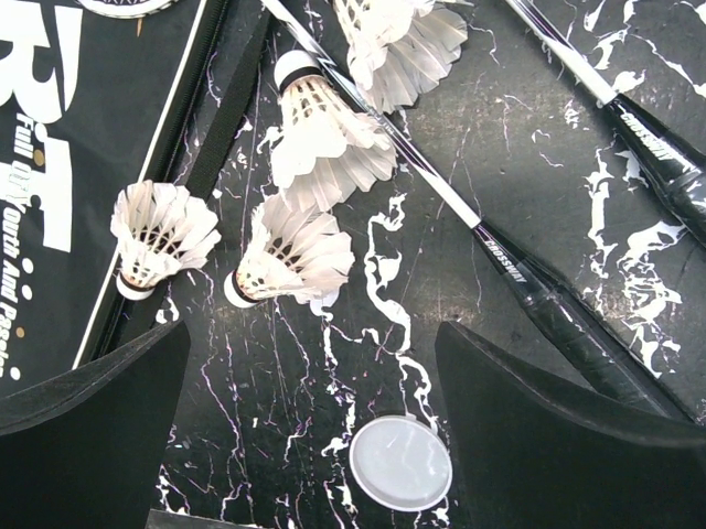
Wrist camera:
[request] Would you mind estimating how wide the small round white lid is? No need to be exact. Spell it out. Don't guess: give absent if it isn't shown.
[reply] Seven centimetres
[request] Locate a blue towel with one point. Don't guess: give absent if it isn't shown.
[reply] absent
